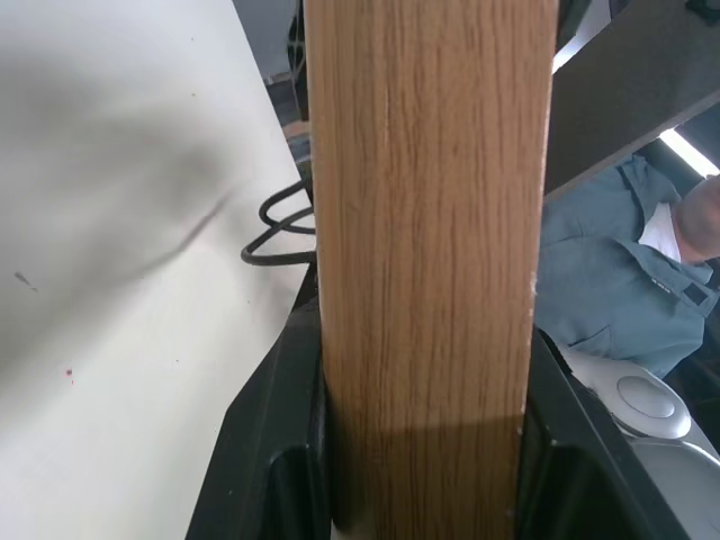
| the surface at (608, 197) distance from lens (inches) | 35.1 |
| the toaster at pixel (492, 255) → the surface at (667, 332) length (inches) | Toaster not found. |
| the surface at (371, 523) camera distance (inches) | 2.5 |
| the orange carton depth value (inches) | Not in view. |
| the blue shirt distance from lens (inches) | 32.5 |
